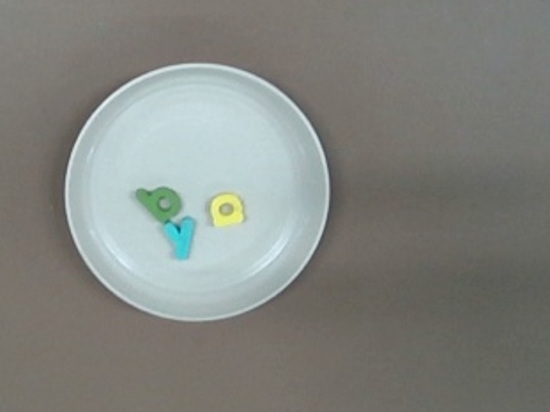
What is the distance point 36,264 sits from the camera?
0.532 meters

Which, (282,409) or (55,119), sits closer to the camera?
(55,119)

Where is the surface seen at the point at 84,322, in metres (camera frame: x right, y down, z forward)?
(-0.157, 0.096, 0.549)

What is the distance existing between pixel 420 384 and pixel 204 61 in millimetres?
322

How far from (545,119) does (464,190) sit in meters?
0.080

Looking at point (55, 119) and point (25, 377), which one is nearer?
point (55, 119)

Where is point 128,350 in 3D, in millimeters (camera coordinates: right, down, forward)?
(-122, 120, 559)

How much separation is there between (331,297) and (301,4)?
233 millimetres

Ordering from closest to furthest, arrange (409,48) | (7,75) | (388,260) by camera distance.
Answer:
(7,75) < (409,48) < (388,260)

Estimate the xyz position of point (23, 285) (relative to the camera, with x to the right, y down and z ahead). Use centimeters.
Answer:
(-20.4, 6.5, 53.5)

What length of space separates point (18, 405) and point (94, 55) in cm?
30.1

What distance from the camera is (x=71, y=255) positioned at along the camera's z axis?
0.534m

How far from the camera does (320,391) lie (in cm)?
59.0

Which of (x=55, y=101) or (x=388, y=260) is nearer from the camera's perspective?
(x=55, y=101)

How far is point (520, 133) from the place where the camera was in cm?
56.0

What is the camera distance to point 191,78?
502mm

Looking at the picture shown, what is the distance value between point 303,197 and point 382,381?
0.177 m

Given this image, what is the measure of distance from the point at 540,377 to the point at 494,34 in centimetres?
28.6

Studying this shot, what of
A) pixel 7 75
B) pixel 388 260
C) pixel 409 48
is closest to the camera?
pixel 7 75

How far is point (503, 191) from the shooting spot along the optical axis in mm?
570

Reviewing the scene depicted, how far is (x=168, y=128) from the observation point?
516 mm

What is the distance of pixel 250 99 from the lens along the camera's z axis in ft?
1.687

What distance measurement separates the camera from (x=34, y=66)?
0.496 m
